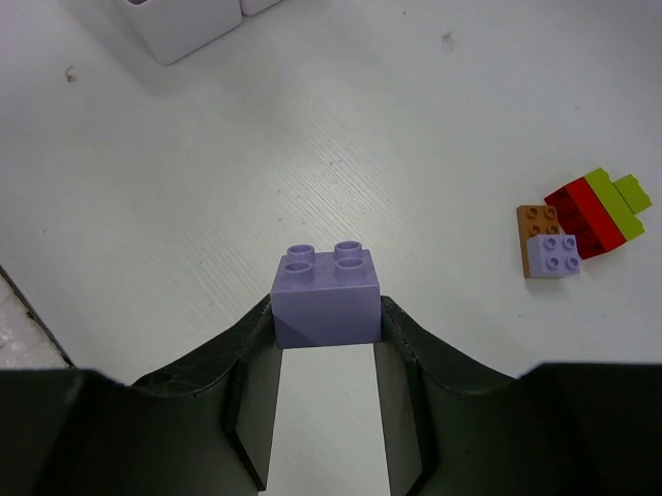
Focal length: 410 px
Operator: Which horizontal direction in the camera image points from the orange-brown lego located at (536, 219) toward the lilac brick located at (325, 293): right or left?
Robot: left
Operator: Starting at the orange-brown lego located at (536, 219) and applying the offset to the lilac brick located at (325, 293) twice, on which side of the lilac brick located at (325, 293) do you land, left or right?
Robot: left
Operator: A laser rangefinder at the camera fires one pulse that strikes both the red lego located at (584, 219) and the lilac brick located at (325, 293). Does the reflection off the red lego located at (584, 219) come back earlier?
Robot: no
